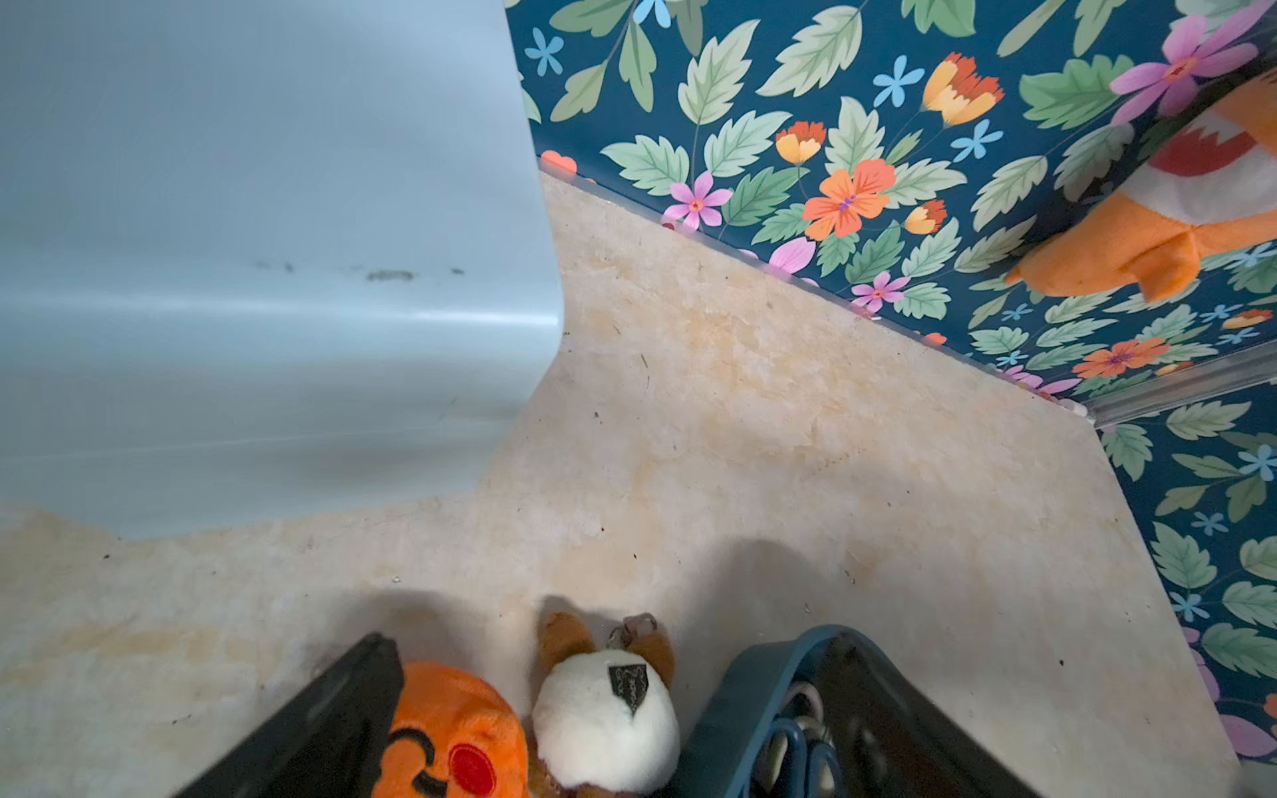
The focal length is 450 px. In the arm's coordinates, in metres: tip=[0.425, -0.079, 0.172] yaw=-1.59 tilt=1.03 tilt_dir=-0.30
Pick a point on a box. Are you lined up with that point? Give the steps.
Box: at (746, 705)
Where the gripper would land if lowered straight down: (482, 659)
Gap right in the image: about 0.120 m
Gap up in the image: about -0.018 m
Image right, in the arm's axes = (cos(yaw), sin(yaw)) = (cos(-1.59), sin(-1.59)) = (-0.019, -1.000)
Image up, in the arm's axes = (-sin(yaw), cos(yaw)) = (1.000, -0.019)
Move = gap right * image right + gap up * image up = 0.120 * (-0.019, -1.000) + (-0.018) * (1.000, -0.019) = (-0.020, -0.120) m
New position = tip + move = (0.425, -0.079) + (-0.020, -0.120) = (0.405, -0.199) m
Length of the move = sqrt((-0.020)^2 + (-0.120)^2) = 0.122 m
Lined up (within 0.02 m)? 0.122 >= 0.02, so no
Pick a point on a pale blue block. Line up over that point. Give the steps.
Pale blue block: at (242, 242)
Where the gripper would land if lowered straight down: (482, 659)
Gap right in the image: about -0.085 m
Gap up in the image: about 0.063 m
Image right, in the arm's axes = (cos(yaw), sin(yaw)) = (cos(-1.59), sin(-1.59)) = (-0.019, -1.000)
Image up, in the arm's axes = (-sin(yaw), cos(yaw)) = (1.000, -0.019)
Move = gap right * image right + gap up * image up = -0.085 * (-0.019, -1.000) + 0.063 * (1.000, -0.019) = (0.065, 0.084) m
New position = tip + move = (0.425, -0.079) + (0.065, 0.084) = (0.490, 0.005) m
Length of the move = sqrt(0.065^2 + 0.084^2) = 0.106 m
Lined up before the move (within 0.02 m)? 0.106 >= 0.02, so no
